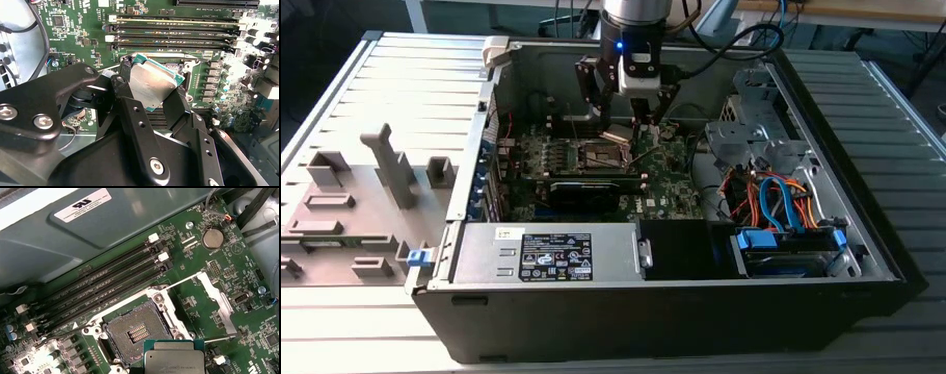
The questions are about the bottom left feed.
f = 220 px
width of the coin battery near column 212, row 238 - 21 millimetres
the coin battery near column 212, row 238 distance from the cpu cover near column 219, row 305 - 69 millimetres
